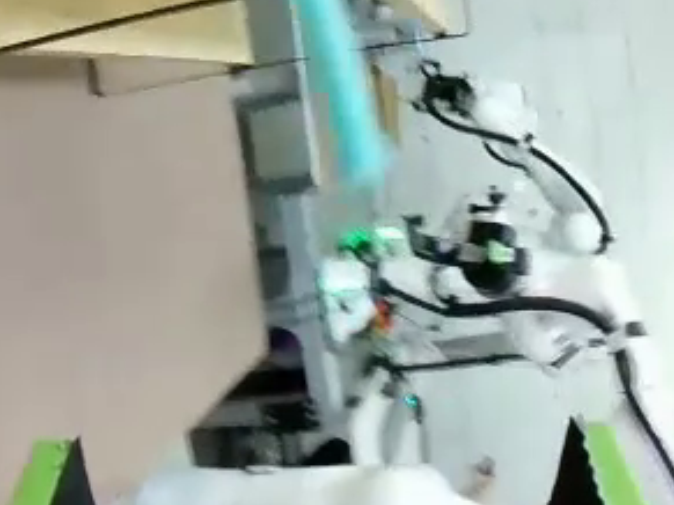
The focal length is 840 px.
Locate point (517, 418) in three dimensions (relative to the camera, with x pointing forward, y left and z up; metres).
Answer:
(4.034, -0.892, -0.817)

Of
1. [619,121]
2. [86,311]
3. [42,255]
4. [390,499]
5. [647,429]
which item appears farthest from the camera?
[619,121]

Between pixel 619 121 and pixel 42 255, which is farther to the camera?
pixel 619 121

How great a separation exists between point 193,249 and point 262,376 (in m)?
1.833

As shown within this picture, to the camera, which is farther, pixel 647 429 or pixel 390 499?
pixel 647 429

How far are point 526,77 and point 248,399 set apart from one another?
215.6 cm

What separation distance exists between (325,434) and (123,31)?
199.3 cm

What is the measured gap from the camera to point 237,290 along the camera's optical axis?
1126mm

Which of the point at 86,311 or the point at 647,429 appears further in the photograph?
the point at 647,429

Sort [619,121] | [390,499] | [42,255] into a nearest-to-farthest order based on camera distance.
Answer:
[42,255] < [390,499] < [619,121]

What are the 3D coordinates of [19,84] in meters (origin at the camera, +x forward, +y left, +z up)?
(0.654, 0.263, 0.138)

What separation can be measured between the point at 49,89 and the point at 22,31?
0.332 metres

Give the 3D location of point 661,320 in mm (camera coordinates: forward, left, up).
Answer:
(3783, -1536, -331)

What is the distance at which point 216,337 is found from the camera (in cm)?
103.7

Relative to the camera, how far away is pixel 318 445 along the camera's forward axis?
247.0 cm

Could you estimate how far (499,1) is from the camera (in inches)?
145.34

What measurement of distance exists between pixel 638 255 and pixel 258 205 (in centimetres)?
221.3

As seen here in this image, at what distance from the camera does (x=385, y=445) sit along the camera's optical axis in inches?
103.38

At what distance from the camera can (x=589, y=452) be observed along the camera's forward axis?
0.128m

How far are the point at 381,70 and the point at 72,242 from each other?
2081 mm

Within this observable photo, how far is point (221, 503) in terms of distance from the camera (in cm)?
105.3

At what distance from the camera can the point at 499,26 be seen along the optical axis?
12.222ft

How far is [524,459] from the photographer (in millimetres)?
4067
